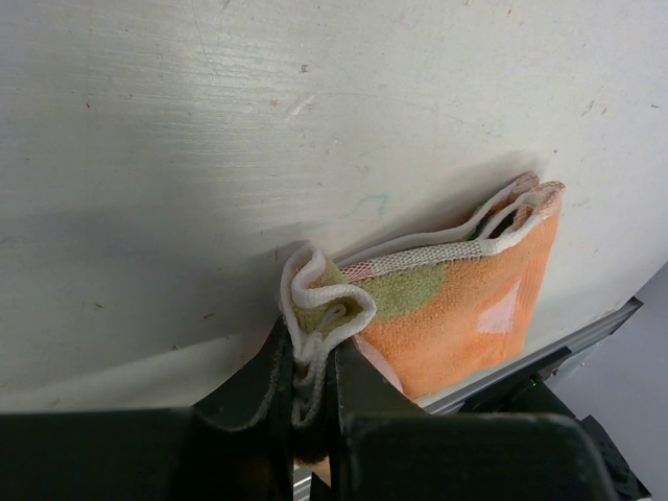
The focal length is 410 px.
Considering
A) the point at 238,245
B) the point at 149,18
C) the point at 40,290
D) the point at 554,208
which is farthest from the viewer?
the point at 554,208

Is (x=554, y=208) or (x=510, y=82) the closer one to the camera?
(x=510, y=82)

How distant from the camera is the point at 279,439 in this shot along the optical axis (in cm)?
8.0

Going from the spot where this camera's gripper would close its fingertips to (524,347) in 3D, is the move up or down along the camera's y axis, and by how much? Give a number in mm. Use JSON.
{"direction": "down", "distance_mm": 71}

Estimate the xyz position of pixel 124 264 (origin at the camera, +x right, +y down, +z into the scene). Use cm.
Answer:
(-5.3, 0.3, 10.0)

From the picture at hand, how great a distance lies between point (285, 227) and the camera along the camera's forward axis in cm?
12.1

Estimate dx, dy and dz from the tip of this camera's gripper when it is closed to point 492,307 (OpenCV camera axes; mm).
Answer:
(82, 2, 51)

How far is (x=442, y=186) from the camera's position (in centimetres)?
14.8

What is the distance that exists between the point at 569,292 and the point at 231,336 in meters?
0.320

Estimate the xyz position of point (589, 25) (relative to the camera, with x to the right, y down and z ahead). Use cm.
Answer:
(8.1, -7.5, 13.2)

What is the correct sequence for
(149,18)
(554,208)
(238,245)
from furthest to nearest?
(554,208), (238,245), (149,18)

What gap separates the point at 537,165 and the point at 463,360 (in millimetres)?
109

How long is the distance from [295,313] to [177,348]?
42 millimetres

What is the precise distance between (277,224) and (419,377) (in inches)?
4.93

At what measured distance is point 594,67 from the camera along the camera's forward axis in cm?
14.8

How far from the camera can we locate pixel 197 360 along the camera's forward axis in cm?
14.1

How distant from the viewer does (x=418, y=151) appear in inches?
5.07

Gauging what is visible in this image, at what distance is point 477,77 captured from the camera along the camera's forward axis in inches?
4.74

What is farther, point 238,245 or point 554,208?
point 554,208

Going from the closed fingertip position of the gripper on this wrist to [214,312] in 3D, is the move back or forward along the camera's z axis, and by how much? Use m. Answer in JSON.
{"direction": "back", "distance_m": 0.019}

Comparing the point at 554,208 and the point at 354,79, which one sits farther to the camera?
the point at 554,208

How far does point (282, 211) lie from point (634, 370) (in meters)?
0.748

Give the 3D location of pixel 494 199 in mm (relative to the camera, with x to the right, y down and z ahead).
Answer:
(63, -22, 166)

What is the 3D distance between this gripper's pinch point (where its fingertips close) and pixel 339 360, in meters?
0.049

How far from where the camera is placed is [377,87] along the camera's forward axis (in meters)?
0.104

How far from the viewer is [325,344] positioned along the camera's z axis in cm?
11.0

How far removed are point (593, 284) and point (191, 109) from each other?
0.410 metres
